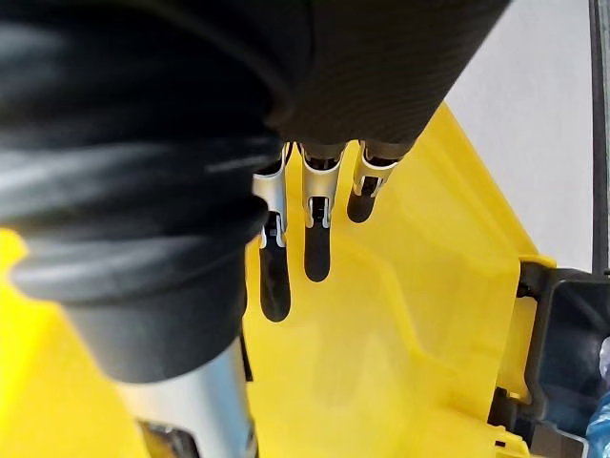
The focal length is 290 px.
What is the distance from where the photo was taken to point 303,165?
0.130 m

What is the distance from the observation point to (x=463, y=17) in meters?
0.047

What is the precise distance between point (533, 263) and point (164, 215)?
11.15 inches

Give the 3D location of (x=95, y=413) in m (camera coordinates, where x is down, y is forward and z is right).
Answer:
(0.076, 0.125, -0.087)

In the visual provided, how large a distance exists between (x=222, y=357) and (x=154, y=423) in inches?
0.69

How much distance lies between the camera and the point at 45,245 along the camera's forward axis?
1.77 inches

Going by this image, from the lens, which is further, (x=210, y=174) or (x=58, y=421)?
(x=58, y=421)

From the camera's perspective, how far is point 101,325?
0.164 feet

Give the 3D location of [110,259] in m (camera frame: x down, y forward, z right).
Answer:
(0.003, 0.045, -0.029)

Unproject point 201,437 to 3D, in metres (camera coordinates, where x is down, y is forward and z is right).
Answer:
(0.041, 0.060, -0.020)

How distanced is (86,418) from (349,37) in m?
0.166

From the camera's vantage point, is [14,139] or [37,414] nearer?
[14,139]

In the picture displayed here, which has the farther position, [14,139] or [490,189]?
[490,189]

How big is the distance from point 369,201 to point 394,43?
0.362 ft

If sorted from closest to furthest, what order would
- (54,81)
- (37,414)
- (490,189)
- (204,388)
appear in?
(54,81) < (204,388) < (37,414) < (490,189)

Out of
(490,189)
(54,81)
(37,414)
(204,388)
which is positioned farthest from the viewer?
(490,189)

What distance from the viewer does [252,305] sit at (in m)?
0.161

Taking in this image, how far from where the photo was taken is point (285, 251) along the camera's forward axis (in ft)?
0.476

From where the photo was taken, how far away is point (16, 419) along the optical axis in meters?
0.111

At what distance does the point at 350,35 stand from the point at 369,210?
125 millimetres

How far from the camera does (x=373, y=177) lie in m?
0.136

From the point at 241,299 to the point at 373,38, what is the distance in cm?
5.5

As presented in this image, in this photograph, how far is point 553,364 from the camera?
0.217 m
